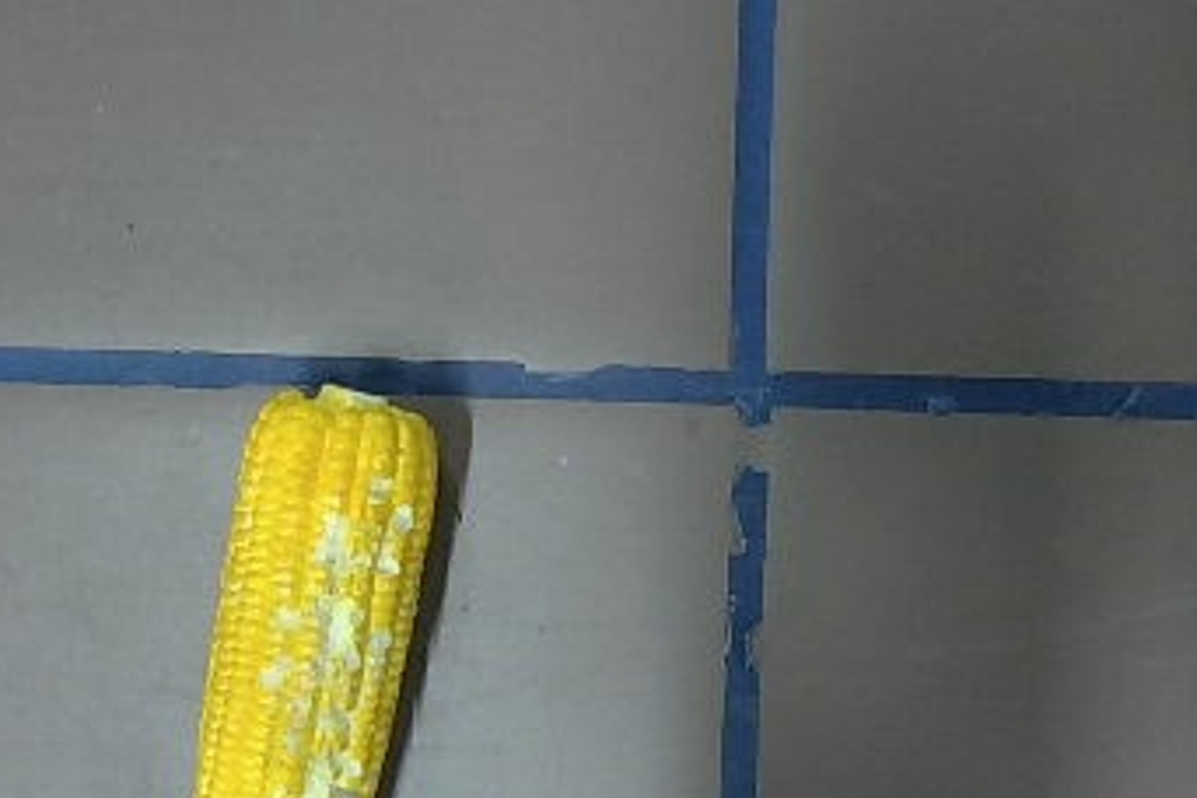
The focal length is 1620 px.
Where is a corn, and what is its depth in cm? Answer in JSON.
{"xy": [341, 470], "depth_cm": 40.8}
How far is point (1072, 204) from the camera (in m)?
0.440
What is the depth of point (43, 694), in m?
0.460
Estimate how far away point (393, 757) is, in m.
0.457
